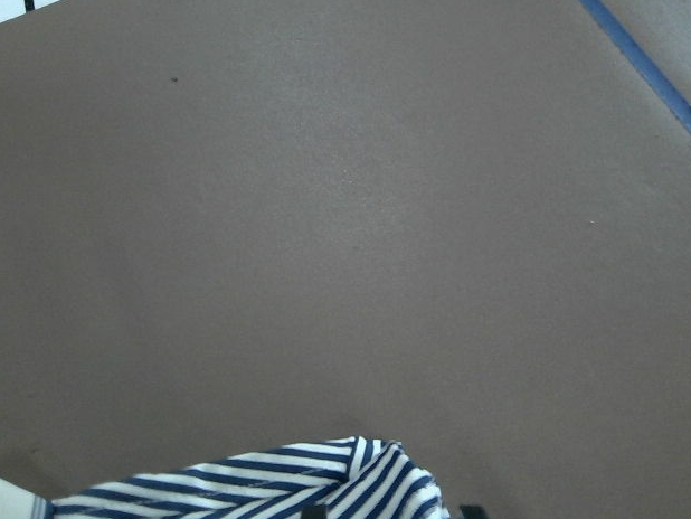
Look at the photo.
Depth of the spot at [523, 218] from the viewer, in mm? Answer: 235 millimetres
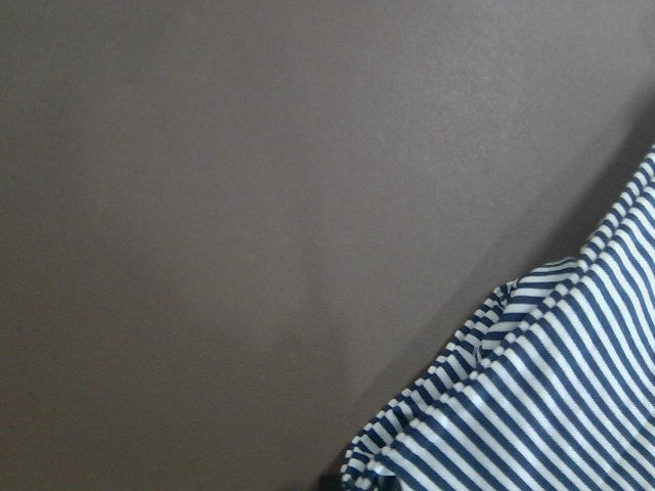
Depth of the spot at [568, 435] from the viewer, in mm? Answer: 168 millimetres
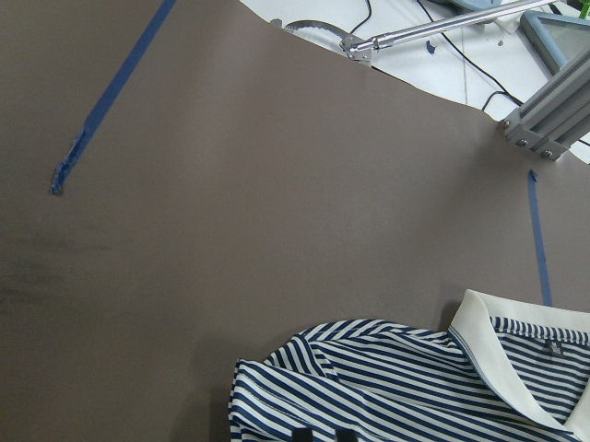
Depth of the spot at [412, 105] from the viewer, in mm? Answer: 444 millimetres
